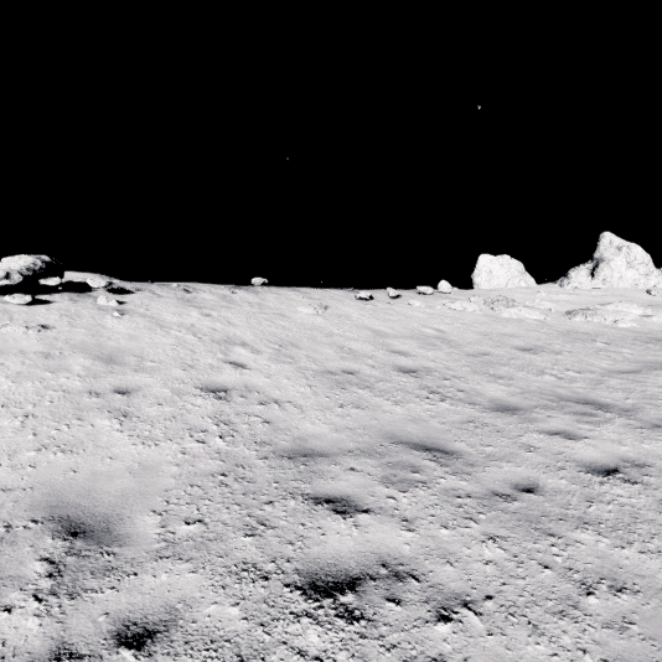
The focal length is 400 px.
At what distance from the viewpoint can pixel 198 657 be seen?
106 inches

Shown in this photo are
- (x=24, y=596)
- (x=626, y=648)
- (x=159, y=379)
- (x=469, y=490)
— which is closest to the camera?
(x=626, y=648)

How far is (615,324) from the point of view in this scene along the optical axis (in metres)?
13.2

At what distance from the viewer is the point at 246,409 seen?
6.37 metres

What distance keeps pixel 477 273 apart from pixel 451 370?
636 inches

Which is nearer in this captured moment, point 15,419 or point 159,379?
point 15,419

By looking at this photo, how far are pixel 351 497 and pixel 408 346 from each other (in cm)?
636

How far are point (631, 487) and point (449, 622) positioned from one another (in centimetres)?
340

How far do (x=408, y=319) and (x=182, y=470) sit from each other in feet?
30.5

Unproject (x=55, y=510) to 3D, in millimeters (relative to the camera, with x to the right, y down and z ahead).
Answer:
(-2636, 1712, 4014)

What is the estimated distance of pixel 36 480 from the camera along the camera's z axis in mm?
4466

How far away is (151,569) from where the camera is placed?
3358mm

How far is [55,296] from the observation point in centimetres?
1043

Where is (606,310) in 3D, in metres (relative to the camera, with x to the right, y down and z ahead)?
(10.20, -0.75, 14.23)

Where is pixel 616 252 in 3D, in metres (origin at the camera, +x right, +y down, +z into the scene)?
(13.12, -3.60, 17.50)

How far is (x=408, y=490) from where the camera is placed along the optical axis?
463 centimetres

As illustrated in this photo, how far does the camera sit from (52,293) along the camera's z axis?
10848 millimetres

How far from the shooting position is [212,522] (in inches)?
155

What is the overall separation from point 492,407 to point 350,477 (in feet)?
12.6

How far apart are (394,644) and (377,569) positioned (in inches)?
25.4

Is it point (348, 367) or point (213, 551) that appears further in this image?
point (348, 367)

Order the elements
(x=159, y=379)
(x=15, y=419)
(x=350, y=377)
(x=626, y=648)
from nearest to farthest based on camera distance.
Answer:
(x=626, y=648) < (x=15, y=419) < (x=159, y=379) < (x=350, y=377)

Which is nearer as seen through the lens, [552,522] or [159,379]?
[552,522]
